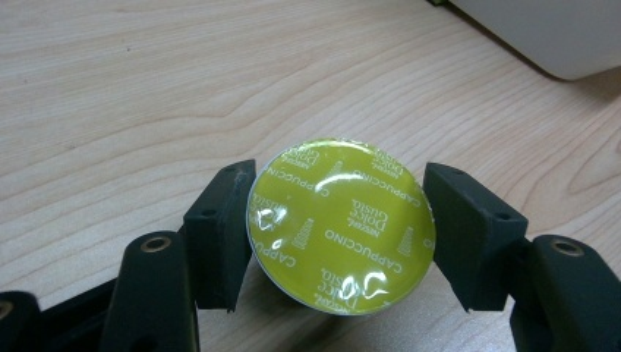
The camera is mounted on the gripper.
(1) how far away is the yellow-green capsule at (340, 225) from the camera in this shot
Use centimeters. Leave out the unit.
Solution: 8.0
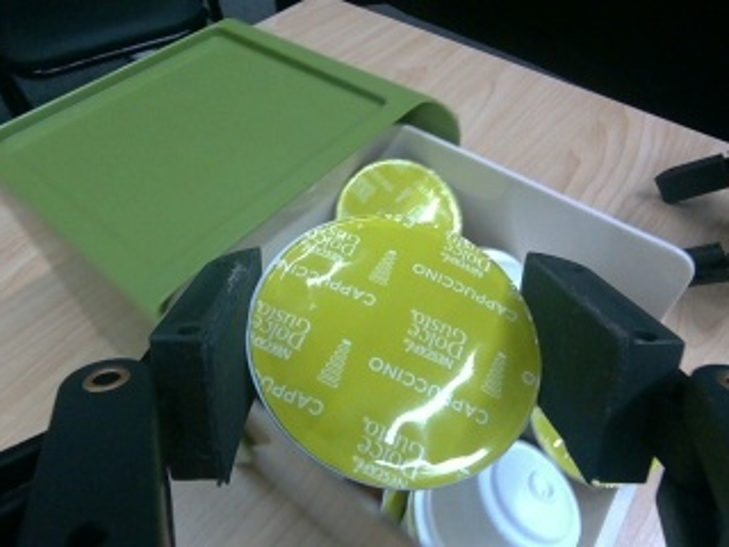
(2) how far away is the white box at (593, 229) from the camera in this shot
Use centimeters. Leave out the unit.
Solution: 18.8
